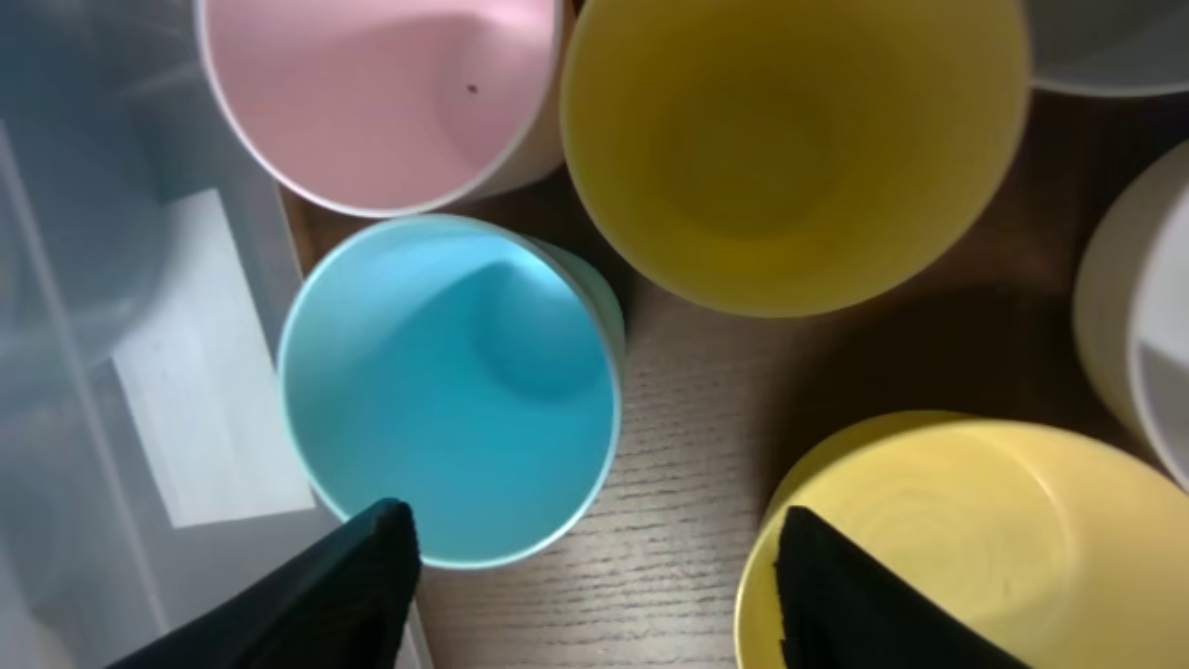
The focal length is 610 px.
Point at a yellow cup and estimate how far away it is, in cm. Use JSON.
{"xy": [790, 129], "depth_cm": 17.9}
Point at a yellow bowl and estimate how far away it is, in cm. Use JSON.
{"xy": [1026, 523], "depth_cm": 18.6}
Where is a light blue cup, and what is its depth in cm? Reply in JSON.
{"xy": [452, 341], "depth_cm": 19.5}
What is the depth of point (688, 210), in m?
0.19
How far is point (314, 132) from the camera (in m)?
0.14
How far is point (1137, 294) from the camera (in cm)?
13.1
